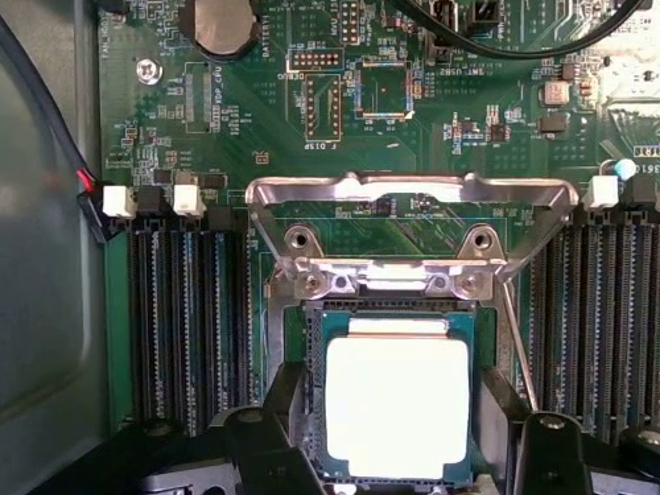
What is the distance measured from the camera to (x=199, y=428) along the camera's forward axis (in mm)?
169

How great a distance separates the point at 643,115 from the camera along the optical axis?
0.15 meters

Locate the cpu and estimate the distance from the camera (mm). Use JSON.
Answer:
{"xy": [397, 408], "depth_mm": 149}

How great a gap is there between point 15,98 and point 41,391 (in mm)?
77

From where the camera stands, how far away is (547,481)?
0.08m

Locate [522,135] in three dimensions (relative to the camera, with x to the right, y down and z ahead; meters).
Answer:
(0.059, -0.034, 0.156)

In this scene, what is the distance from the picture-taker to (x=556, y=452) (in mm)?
91

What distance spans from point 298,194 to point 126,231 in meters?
0.06

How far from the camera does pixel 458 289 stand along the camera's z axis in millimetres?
154

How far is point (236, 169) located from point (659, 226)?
12.8 centimetres

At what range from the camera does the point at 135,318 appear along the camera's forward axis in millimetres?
166

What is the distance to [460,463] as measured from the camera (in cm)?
15.0

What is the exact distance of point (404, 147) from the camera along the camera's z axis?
6.26 inches

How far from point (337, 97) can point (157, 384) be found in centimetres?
10.7

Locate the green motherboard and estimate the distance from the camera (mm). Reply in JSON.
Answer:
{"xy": [453, 128], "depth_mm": 157}

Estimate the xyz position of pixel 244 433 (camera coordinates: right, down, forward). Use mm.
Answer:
(-16, 35, 100)
